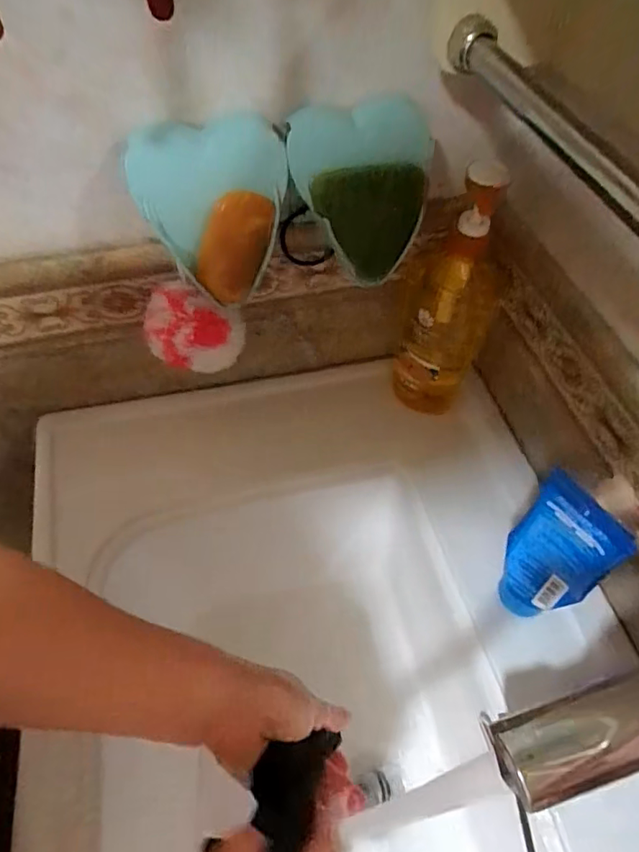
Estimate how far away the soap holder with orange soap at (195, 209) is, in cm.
36.9
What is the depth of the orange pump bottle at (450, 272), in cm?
48.2
